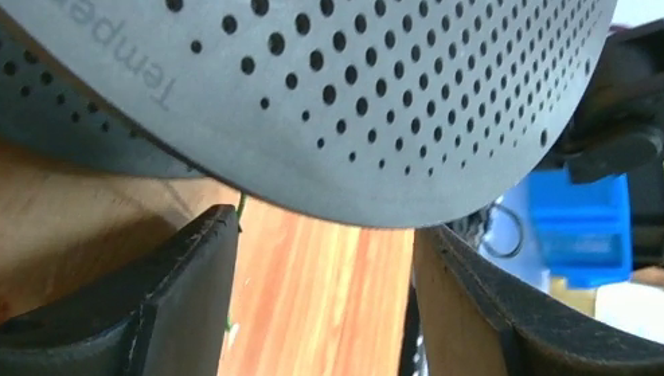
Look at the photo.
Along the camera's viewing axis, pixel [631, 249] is 806 millimetres out.
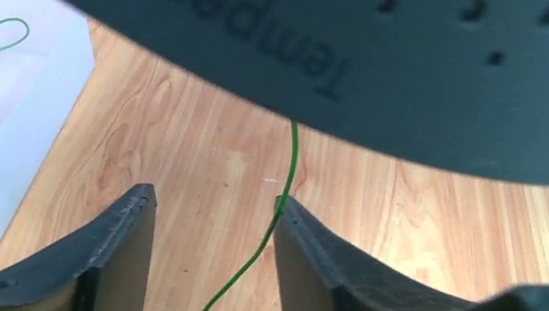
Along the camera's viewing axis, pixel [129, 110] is 338 millimetres out.
